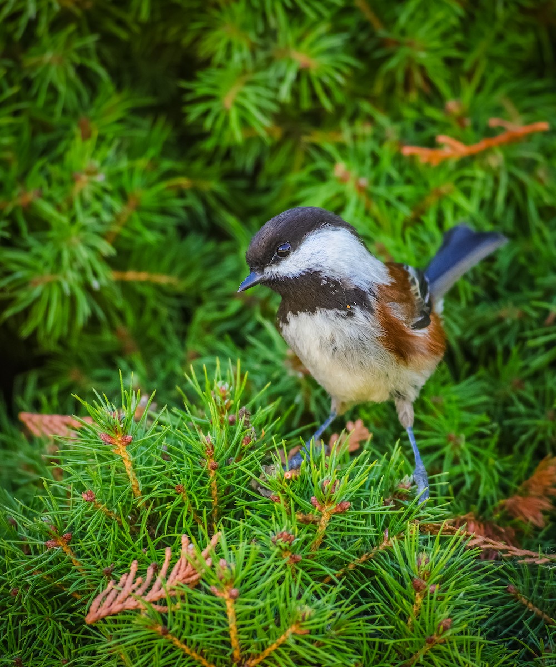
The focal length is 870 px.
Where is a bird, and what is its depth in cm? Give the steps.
Pixel: (360, 310)
Edge pixels: (279, 214), (428, 496)
Size in the image = √((428 − 279)² + (496 − 214)²) = 319 px
Real size ≈ 9.2 cm
Depth = focal length × real size ÷ size in the image = 870 × 9.2 ÷ 319 = 25.1 cm
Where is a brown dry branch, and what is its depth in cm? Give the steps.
Pixel: (473, 149)
Edge pixels: (402, 154), (548, 124)
Size in the image = √((548 − 402)² + (154 − 124)²) = 149 px
Real size ≈ 4.6 cm
Depth = focal length × real size ÷ size in the image = 870 × 4.6 ÷ 149 = 26.9 cm
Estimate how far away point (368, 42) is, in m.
0.296
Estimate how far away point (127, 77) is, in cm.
30.6
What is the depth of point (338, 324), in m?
0.248
